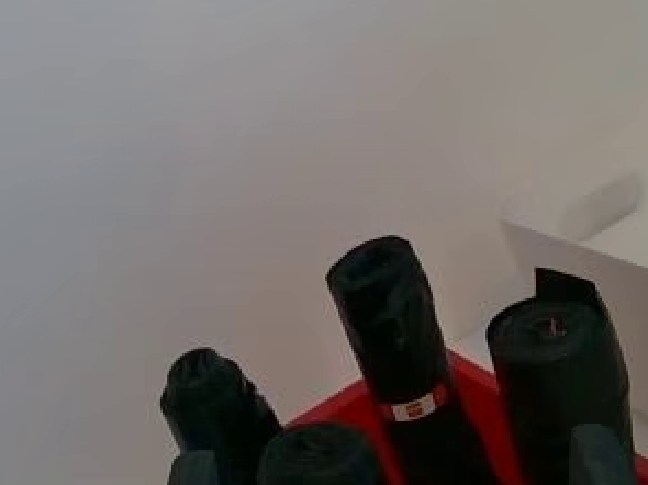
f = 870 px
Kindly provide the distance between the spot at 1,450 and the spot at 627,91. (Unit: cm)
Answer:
50.9
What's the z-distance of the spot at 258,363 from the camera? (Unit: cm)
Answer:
57.6
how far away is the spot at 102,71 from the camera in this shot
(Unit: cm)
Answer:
48.4
